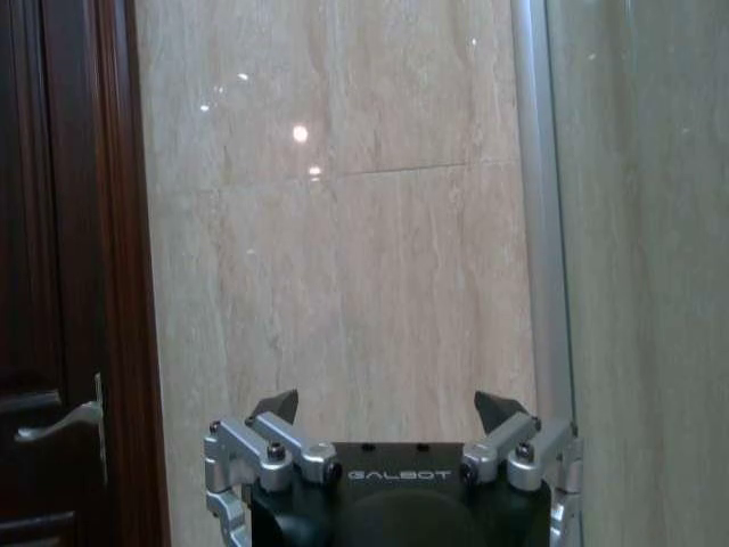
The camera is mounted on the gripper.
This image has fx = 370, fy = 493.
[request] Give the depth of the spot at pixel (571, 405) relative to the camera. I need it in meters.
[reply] 0.465
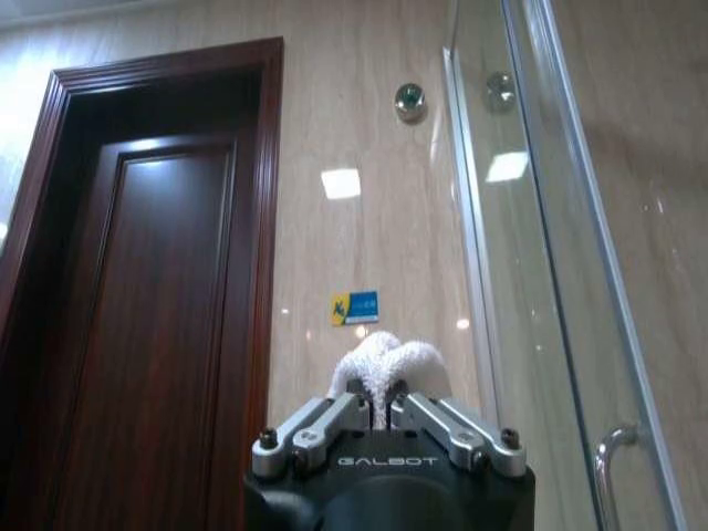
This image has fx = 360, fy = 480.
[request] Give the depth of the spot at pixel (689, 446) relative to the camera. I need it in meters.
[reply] 0.738
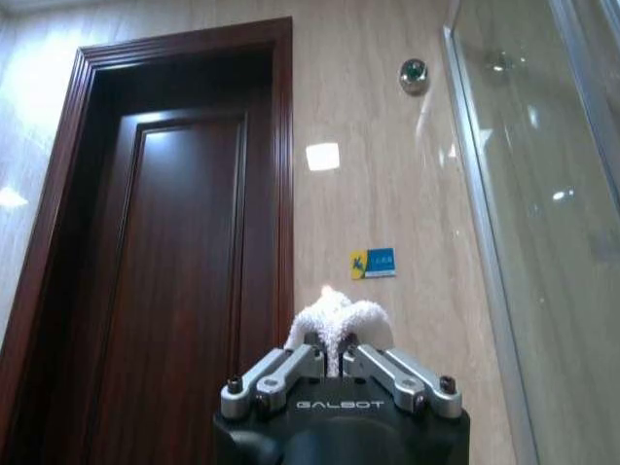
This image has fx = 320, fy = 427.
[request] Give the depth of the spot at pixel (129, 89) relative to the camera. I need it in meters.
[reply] 1.233
